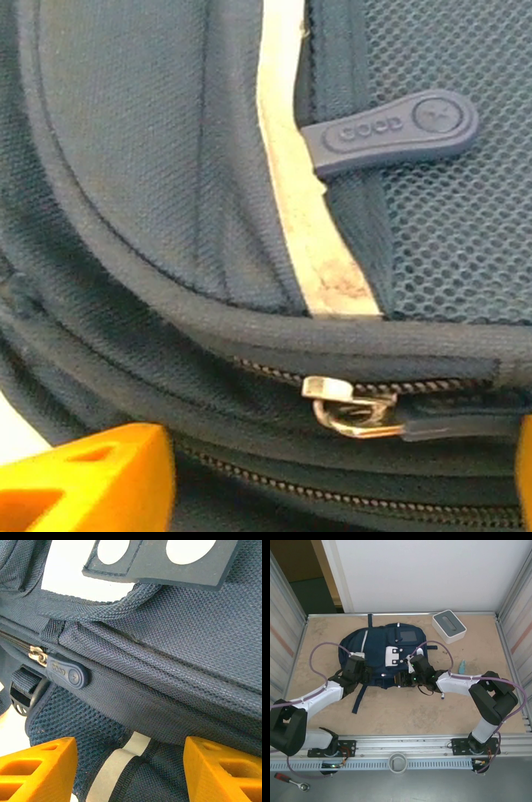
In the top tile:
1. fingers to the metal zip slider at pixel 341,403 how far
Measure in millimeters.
15 mm, roughly.
